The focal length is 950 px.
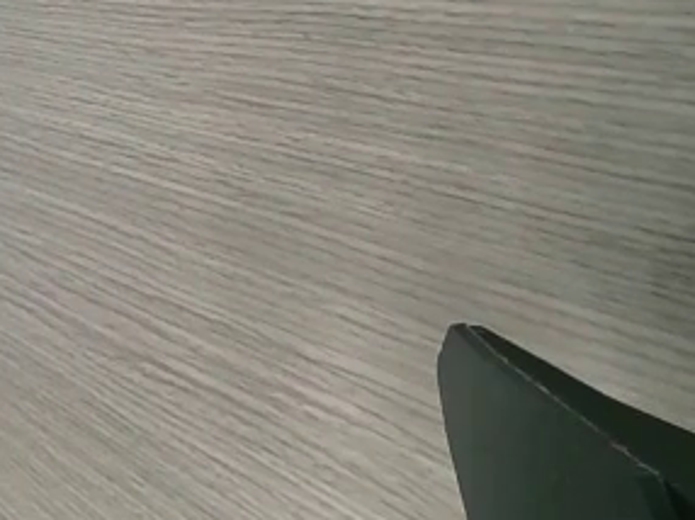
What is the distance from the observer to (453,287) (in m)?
0.193

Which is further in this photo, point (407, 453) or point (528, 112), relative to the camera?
point (407, 453)

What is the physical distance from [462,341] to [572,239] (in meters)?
0.040

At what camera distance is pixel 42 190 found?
287 mm

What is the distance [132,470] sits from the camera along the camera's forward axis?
0.892 feet

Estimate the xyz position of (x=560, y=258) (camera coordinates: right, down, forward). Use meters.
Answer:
(0.037, 0.000, 0.178)

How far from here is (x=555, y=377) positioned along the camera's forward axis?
123 millimetres

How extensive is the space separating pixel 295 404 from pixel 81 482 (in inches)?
4.05

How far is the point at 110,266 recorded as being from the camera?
0.268m

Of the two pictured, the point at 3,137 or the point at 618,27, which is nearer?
the point at 618,27

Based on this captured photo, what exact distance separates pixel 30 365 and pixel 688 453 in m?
0.246

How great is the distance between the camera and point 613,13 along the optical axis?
0.543 ft

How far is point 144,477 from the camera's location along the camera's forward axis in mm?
269

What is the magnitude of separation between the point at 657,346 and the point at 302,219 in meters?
0.081

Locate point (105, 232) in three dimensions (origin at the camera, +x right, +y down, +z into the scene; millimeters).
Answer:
(-69, -8, 267)

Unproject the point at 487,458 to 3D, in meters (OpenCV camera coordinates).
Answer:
(0.018, 0.027, 0.134)

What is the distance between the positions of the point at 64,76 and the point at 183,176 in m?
0.060

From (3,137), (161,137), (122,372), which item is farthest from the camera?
(3,137)

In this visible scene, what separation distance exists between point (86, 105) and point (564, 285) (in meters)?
0.151

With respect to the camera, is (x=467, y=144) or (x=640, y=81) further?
(x=467, y=144)

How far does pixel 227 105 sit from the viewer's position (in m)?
0.228

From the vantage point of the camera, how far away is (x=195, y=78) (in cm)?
23.5

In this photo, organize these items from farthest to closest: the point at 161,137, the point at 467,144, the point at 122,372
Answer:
the point at 122,372 > the point at 161,137 > the point at 467,144
